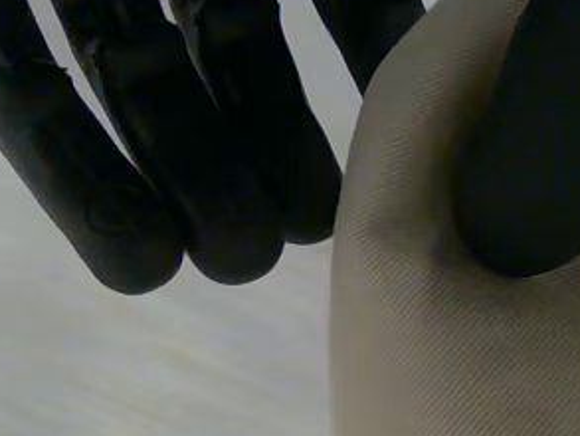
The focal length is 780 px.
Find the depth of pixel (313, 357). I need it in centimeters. 56.0
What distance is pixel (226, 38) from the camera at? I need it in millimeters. 137
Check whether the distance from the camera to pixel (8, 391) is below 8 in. No
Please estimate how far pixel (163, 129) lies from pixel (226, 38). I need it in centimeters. 2.2
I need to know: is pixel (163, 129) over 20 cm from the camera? No
